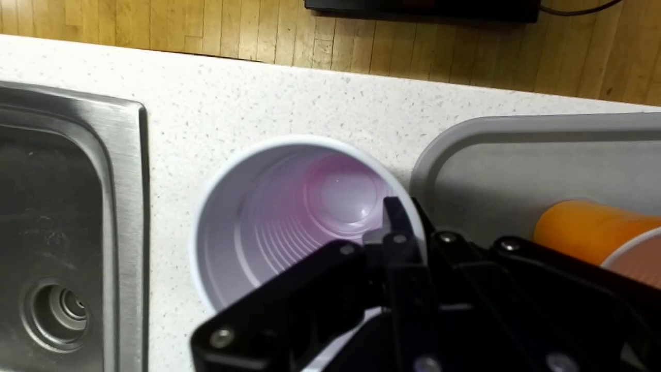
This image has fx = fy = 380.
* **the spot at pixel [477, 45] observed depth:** 106.3 centimetres
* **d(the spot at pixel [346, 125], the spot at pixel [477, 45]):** 92.5 centimetres
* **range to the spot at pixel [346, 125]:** 30.2 centimetres
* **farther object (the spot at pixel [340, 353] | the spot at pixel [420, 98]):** The spot at pixel [420, 98]
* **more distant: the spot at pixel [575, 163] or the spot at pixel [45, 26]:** The spot at pixel [45, 26]
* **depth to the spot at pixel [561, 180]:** 29.3 centimetres
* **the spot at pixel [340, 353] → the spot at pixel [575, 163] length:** 28.2 centimetres
